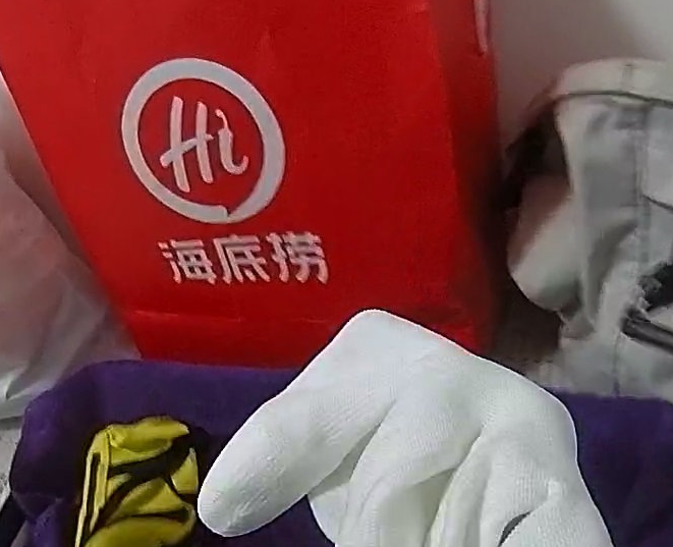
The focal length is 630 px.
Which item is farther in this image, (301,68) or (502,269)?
(502,269)

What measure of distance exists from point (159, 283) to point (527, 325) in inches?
8.47

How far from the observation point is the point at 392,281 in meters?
0.295

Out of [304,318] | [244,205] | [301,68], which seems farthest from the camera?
[304,318]

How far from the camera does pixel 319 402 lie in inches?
4.86

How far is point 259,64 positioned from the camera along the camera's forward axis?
25.1 cm

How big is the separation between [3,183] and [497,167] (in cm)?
31.6

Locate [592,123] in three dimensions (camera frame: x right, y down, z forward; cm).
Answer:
(10.5, -6.8, 24.6)

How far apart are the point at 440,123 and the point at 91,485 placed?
0.250 metres

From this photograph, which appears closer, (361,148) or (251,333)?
(361,148)

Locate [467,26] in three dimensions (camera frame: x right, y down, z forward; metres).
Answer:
(0.056, -0.115, 0.268)

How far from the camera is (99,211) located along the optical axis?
330 millimetres

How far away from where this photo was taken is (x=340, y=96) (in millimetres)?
251

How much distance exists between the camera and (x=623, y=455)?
244 millimetres

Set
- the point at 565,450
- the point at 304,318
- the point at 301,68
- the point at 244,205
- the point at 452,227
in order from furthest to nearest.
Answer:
the point at 304,318
the point at 244,205
the point at 452,227
the point at 301,68
the point at 565,450

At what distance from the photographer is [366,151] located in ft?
0.860

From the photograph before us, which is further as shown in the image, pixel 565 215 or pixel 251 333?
pixel 251 333

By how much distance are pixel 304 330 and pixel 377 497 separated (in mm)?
234

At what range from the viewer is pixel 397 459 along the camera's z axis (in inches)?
3.97

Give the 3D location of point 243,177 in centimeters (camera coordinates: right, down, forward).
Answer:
(-4.3, -4.5, 28.6)

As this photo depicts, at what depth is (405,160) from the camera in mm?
260

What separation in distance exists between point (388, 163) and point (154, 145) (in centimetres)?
11.3

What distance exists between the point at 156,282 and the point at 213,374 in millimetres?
64
